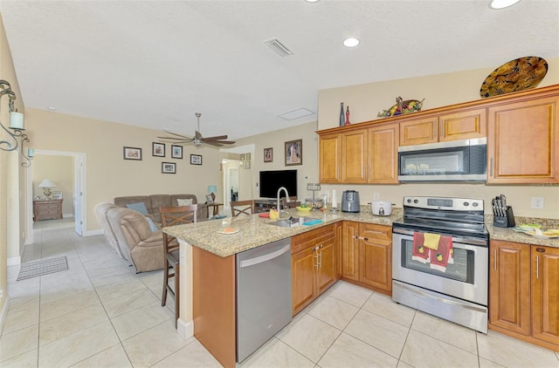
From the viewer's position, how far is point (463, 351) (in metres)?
1.72

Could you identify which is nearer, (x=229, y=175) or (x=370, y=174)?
(x=370, y=174)

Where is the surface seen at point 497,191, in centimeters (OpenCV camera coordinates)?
(240, 8, 238)

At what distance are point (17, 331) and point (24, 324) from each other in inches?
4.3

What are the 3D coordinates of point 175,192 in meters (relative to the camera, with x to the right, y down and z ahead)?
(-3.30, 0.26, 6.89)

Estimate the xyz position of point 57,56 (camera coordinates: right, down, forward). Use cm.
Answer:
(-275, -158, 268)

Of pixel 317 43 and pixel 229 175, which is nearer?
pixel 317 43

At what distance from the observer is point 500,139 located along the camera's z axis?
2139 millimetres

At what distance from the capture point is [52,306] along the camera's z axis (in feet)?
7.58

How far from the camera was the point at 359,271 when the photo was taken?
8.80ft

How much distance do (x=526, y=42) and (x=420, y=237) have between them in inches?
83.7

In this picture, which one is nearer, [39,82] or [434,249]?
[434,249]

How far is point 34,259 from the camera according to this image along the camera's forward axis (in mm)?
3674

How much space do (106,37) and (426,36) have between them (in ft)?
10.7

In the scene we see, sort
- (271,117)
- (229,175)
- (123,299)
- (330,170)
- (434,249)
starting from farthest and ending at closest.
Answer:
(229,175) > (271,117) > (330,170) > (123,299) > (434,249)

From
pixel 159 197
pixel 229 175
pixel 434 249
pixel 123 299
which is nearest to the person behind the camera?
pixel 434 249

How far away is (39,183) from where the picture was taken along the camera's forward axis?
24.2 ft

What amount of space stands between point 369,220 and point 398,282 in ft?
2.36

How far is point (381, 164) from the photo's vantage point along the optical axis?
2.87 m

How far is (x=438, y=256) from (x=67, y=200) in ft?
36.1

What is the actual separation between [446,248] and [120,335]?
120 inches

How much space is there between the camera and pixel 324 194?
3.59 metres

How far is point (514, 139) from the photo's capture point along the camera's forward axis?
81.6 inches
